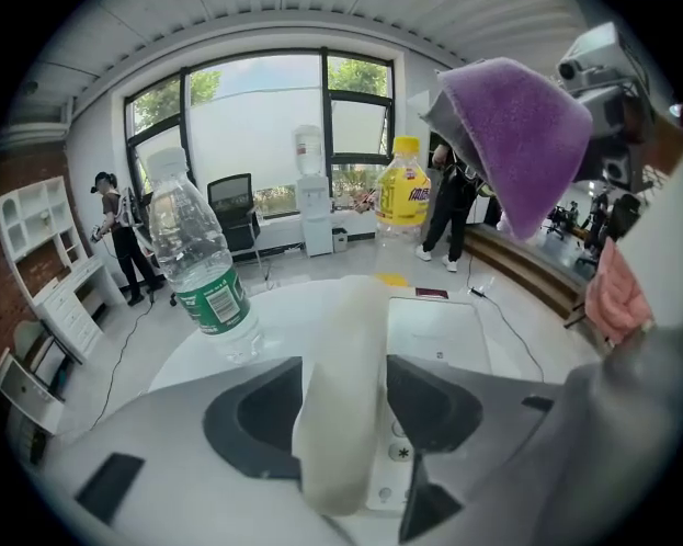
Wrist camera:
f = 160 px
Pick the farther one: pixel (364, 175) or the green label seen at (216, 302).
pixel (364, 175)

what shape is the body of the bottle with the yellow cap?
roughly cylindrical

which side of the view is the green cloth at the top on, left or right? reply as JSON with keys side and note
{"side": "right", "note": "the cloth is purple, not green"}

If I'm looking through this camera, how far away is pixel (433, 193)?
1.71 m

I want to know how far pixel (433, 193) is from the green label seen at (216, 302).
2.21 m

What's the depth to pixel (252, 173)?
1.77 m

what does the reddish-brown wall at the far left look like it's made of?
brick

